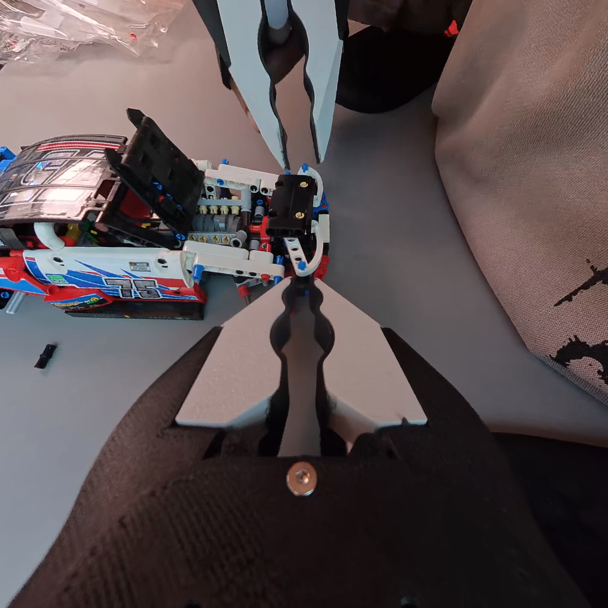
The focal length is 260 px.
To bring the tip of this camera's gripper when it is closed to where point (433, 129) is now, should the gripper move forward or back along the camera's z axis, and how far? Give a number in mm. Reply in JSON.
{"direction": "forward", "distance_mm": 115}

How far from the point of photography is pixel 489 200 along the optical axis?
0.19 meters

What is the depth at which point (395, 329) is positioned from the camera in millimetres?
176

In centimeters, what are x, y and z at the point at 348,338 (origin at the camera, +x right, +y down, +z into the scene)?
(1.6, 1.2, 9.1)

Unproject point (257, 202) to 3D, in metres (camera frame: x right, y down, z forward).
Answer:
(-0.035, -0.075, 0.190)

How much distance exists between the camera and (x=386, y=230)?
213 mm

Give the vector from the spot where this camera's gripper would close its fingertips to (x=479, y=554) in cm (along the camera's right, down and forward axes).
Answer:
(2.8, 5.5, -11.1)

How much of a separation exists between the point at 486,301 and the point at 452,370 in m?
0.06

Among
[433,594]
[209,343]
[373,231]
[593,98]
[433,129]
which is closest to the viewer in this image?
[433,594]

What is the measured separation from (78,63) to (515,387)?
2.023 ft

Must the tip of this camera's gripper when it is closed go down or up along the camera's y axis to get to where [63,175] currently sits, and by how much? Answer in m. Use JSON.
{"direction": "up", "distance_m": 0.059}

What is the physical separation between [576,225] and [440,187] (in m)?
0.11

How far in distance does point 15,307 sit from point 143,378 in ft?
0.37

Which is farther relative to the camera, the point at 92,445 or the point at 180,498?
the point at 92,445

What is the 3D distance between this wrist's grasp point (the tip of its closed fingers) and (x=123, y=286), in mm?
116

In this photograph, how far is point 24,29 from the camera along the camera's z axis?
336mm

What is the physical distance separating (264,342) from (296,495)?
0.157 ft

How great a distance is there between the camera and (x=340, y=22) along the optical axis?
148 millimetres

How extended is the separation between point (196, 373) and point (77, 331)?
0.543 feet

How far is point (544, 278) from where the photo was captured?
0.16m

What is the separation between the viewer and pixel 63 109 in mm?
304

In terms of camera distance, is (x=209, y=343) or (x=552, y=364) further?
(x=552, y=364)

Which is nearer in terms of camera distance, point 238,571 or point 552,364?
point 238,571

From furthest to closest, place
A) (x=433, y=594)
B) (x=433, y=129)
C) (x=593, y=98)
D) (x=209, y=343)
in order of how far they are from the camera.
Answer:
1. (x=433, y=129)
2. (x=593, y=98)
3. (x=209, y=343)
4. (x=433, y=594)

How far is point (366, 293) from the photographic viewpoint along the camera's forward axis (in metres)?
0.19

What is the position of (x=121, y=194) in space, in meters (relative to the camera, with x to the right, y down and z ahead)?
(-0.105, -0.063, 0.147)

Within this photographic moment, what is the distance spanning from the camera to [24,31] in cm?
33.9
